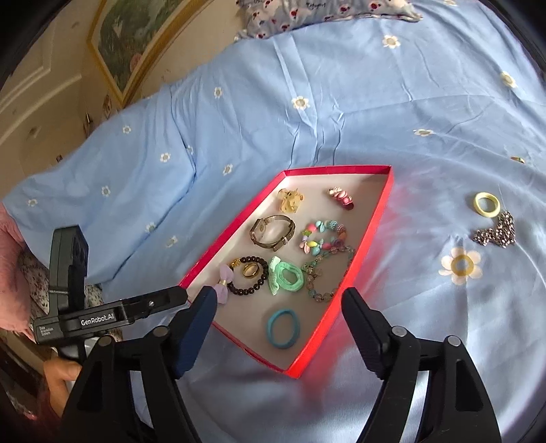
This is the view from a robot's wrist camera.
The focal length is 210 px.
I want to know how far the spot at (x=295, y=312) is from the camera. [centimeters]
19.6 cm.
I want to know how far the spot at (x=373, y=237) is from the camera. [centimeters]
21.7 cm.
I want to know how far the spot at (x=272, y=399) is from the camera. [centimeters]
13.1 cm.
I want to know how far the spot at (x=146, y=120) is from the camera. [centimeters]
75.4 cm.
